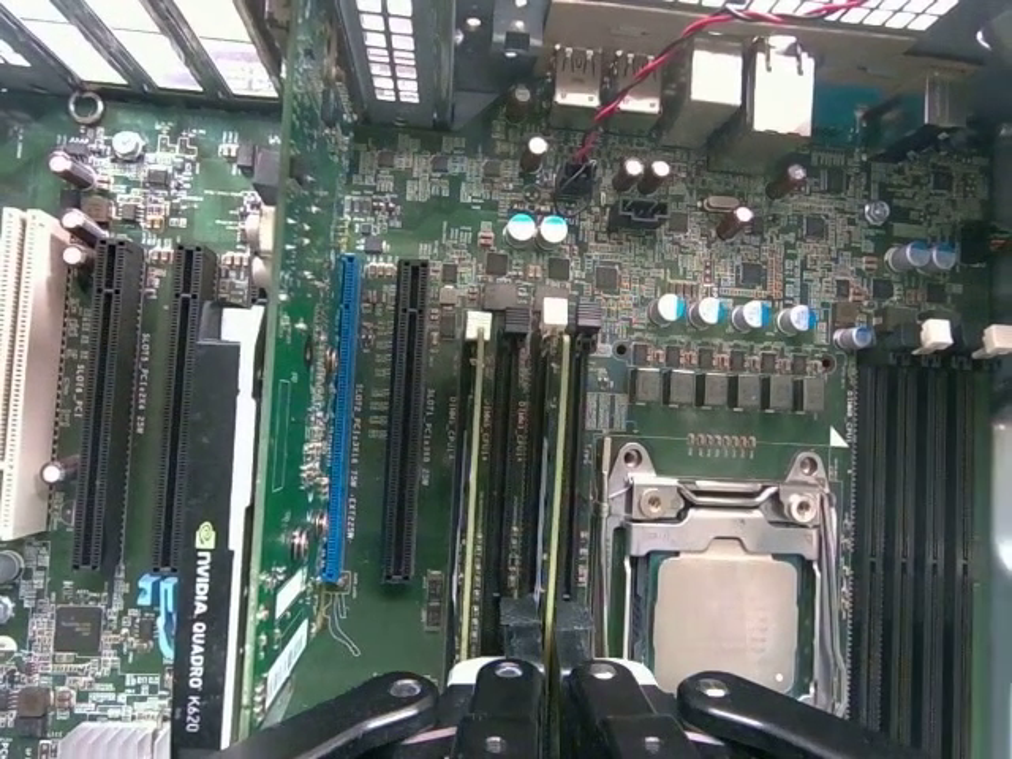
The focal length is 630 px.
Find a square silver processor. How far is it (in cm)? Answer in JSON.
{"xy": [725, 607], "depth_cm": 18.2}
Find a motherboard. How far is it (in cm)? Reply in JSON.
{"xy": [405, 399], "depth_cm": 18.0}
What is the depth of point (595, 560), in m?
0.18
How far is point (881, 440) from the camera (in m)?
0.20
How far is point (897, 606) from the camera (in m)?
0.19
